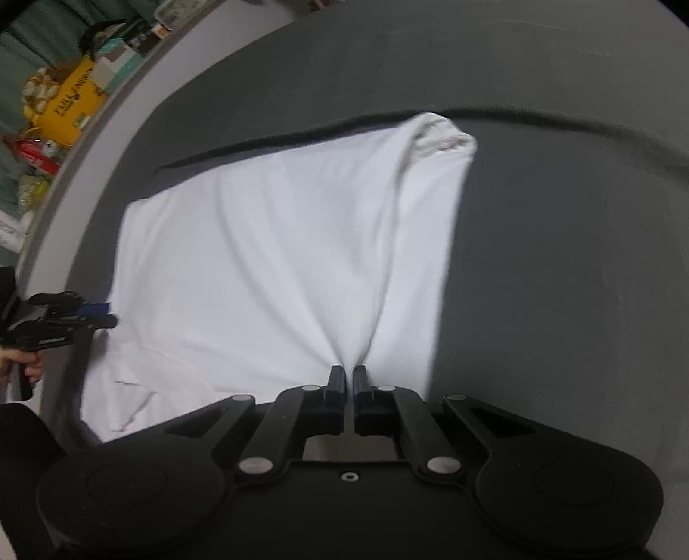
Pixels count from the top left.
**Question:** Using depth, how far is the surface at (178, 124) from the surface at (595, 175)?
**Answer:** roughly 65.3 centimetres

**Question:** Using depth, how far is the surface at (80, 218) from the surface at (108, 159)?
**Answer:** roughly 18.2 centimetres

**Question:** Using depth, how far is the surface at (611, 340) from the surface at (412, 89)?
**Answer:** roughly 25.7 centimetres

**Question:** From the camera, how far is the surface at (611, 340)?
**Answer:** Estimated at 12.8 centimetres.

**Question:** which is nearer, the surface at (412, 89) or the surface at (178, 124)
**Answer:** The surface at (412, 89) is closer to the camera.

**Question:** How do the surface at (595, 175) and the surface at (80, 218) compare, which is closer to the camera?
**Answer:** The surface at (595, 175).

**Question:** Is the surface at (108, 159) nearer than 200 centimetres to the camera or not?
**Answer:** Yes

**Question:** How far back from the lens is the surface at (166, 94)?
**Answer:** Estimated at 73.7 centimetres.

